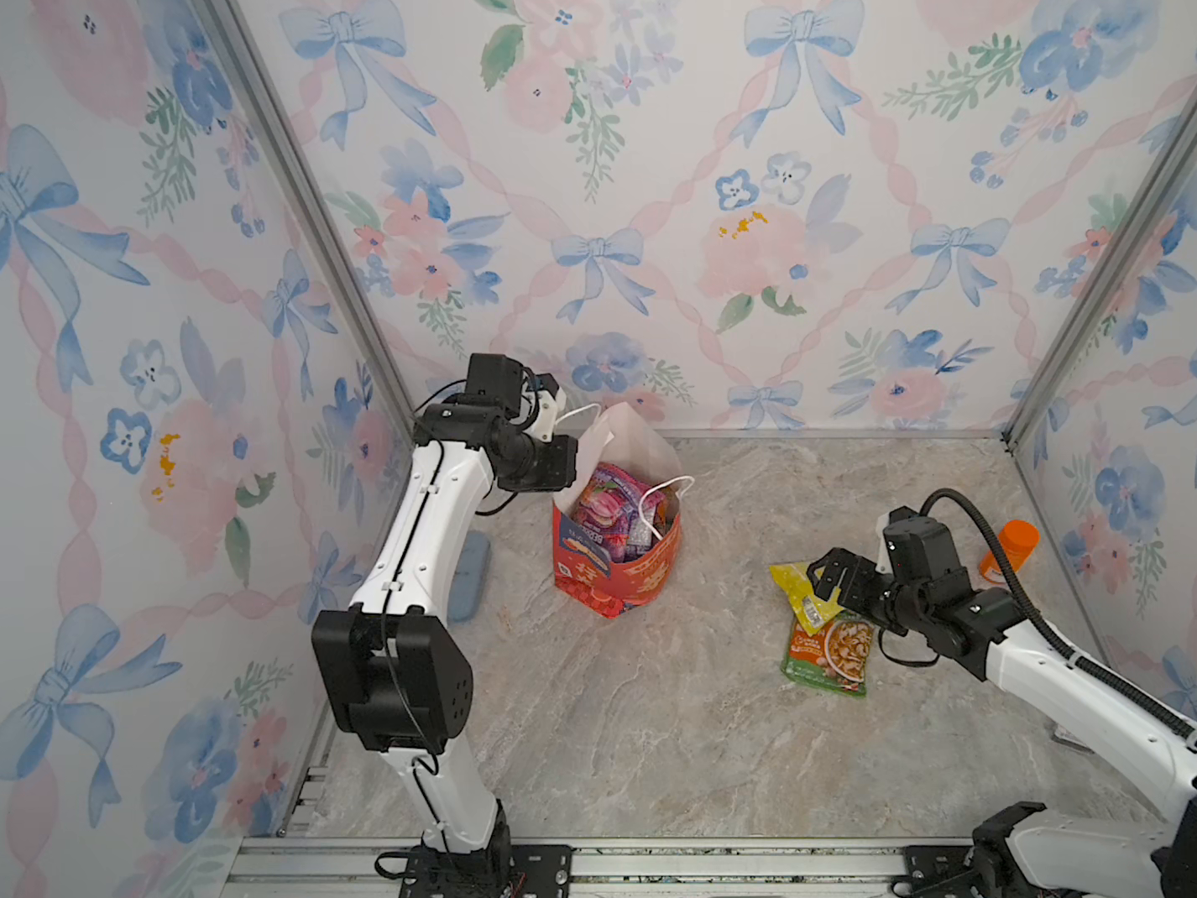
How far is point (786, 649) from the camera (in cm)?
94.7
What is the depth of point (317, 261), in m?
0.945
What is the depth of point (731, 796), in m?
0.820
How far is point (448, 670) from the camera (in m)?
0.492
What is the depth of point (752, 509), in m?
1.117
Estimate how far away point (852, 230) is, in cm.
96.0
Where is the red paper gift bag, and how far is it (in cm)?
(617, 532), 84.4 cm
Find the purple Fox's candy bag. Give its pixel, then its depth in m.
(621, 512), 0.852 m
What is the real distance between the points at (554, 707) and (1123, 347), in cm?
102.7
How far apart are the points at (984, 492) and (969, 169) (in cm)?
54.2
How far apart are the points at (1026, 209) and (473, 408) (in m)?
0.855
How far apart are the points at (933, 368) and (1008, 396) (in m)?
0.174
